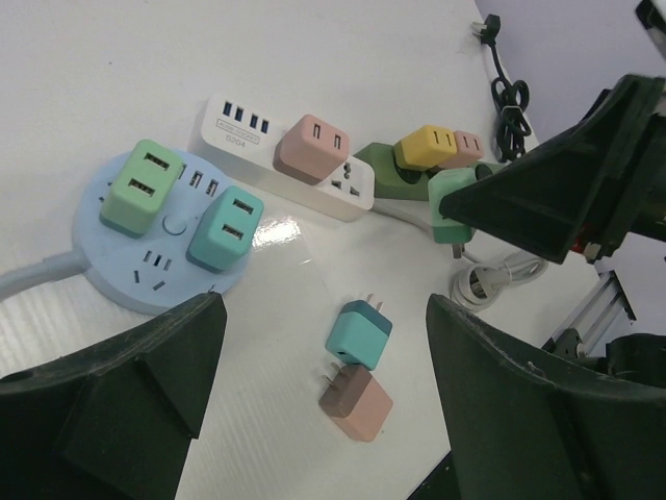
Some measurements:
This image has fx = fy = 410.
<question>Less than 40 centimetres from the camera: is that where the pink plug near x=356, y=404 is? Yes or no?</question>
<answer>yes</answer>
<question>Report the depth value at pixel x=468, y=381. A rough figure will do. Spell it out.</question>
<answer>ten centimetres</answer>
<question>Compare the depth of pixel x=339, y=408 and pixel x=463, y=363. Which is farther?</question>
<answer>pixel x=339, y=408</answer>
<question>What's nearer the camera in this picture, pixel x=631, y=102 or the loose teal plug near x=359, y=331?</question>
<answer>pixel x=631, y=102</answer>
<question>Checking: how far is pixel x=468, y=381 from the pink plug near x=356, y=404? A rough figure will do. Spell it out.</question>
<answer>twenty-two centimetres</answer>
<question>Pixel x=589, y=157 further away than pixel x=148, y=35? Yes or no?</question>
<answer>no</answer>
<question>How far away does pixel x=154, y=476 sit from the point where this was shot? A rough figure will do. Spell it out.</question>
<answer>nine centimetres</answer>
